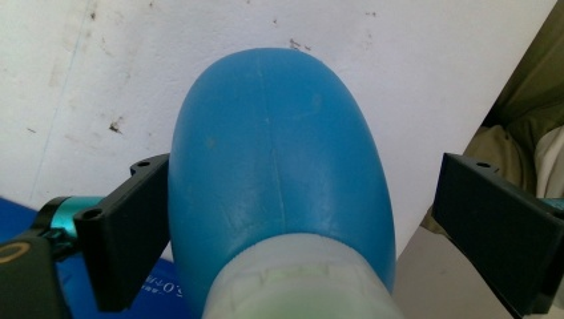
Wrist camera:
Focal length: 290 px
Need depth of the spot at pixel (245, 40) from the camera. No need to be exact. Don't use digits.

two hundred three millimetres

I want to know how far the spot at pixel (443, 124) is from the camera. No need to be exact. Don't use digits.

two hundred twenty-eight millimetres

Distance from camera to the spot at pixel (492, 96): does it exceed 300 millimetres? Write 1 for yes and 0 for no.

0

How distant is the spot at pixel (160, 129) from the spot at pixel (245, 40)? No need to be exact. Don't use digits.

ninety millimetres

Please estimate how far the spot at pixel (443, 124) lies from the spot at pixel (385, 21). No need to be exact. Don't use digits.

ninety-two millimetres

